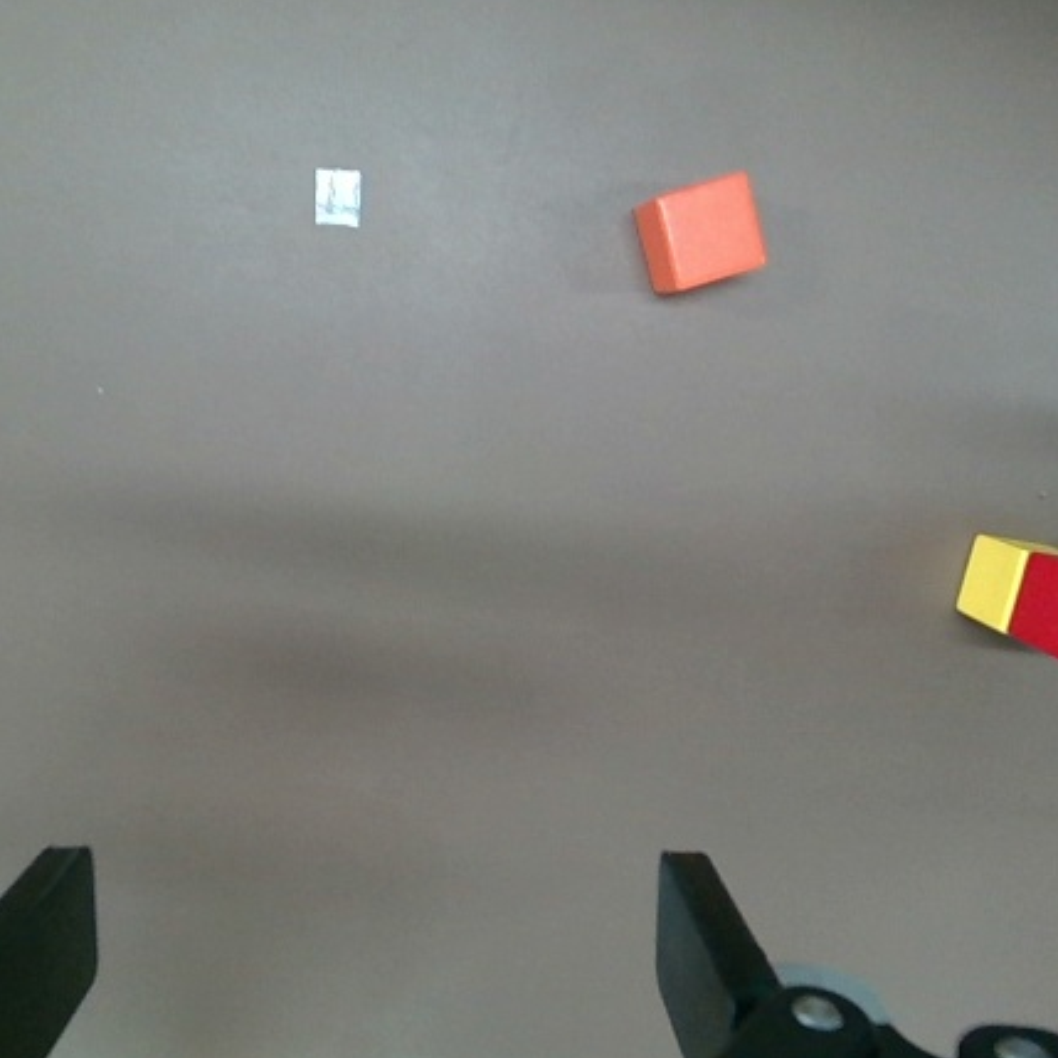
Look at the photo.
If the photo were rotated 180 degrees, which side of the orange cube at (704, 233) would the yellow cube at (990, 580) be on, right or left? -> left
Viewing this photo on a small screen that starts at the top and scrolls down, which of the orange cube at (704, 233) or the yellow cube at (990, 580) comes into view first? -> the orange cube
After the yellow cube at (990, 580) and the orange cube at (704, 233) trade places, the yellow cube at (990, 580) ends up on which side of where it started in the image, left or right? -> left
